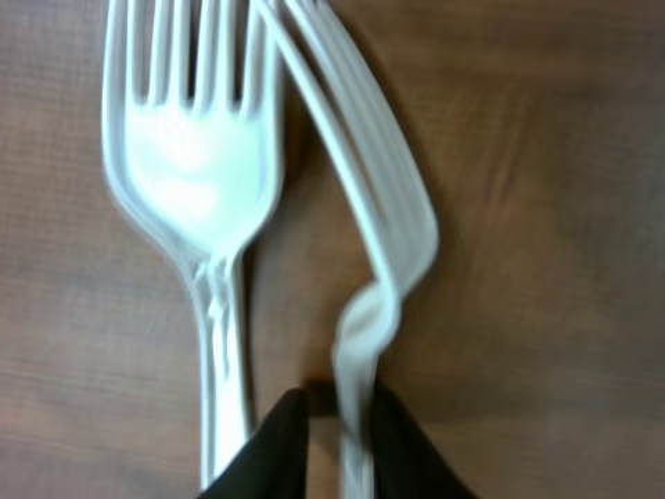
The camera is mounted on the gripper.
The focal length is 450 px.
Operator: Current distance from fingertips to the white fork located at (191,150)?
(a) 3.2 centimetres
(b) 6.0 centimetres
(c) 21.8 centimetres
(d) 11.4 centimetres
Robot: b
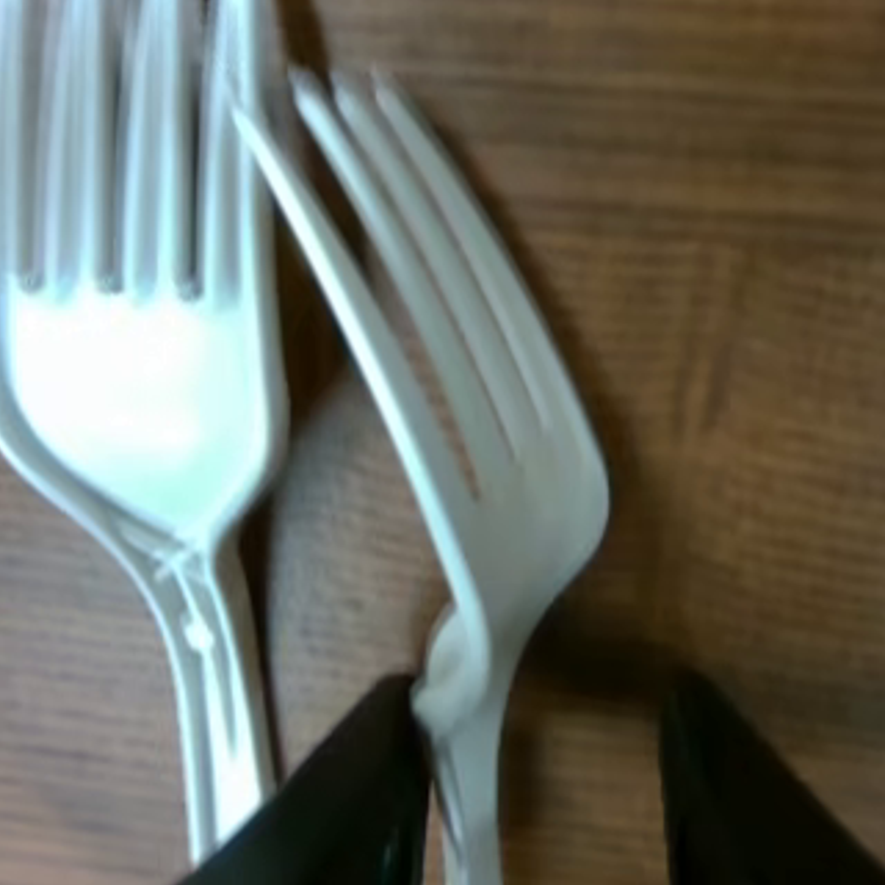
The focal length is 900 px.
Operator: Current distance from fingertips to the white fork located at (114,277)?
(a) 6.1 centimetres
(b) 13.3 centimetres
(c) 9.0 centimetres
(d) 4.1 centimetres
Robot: a
